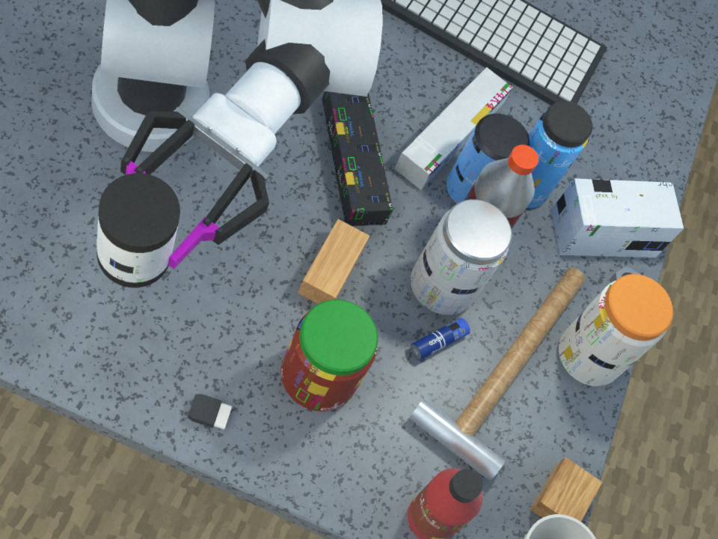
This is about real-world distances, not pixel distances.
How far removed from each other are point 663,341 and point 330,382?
4.573ft

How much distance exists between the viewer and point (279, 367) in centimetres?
125.6

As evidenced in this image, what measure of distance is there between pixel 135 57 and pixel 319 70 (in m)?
0.214

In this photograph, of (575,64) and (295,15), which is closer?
(295,15)

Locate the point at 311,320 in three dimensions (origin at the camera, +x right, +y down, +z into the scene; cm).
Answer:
(-4.8, 5.1, 116.3)

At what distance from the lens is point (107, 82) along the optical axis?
1.331 meters

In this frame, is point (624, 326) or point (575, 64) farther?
point (575, 64)

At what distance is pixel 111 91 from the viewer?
132.6cm

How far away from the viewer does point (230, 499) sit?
6.687 feet

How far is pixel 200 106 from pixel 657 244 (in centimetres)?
57.3

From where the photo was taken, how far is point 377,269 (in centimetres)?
133.9

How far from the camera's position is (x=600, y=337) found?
1243 millimetres

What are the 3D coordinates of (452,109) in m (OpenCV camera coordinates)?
(0.116, -0.197, 1.422)

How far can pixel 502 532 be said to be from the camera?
4.026 ft

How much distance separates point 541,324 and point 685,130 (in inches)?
15.78

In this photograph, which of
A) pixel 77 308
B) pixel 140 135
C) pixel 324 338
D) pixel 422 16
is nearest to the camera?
pixel 140 135

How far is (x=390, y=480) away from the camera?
4.021ft
